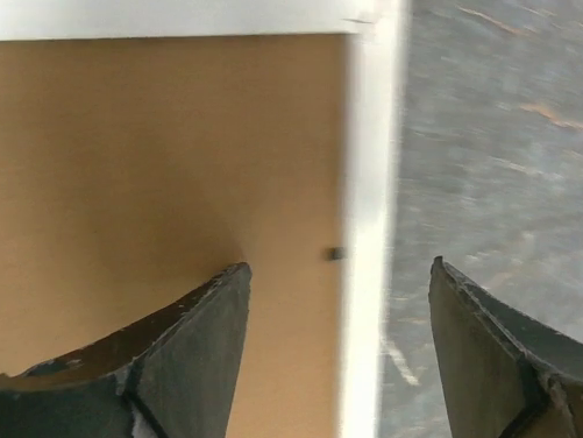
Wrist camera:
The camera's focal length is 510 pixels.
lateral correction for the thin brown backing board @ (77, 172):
left
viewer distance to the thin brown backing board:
117 mm
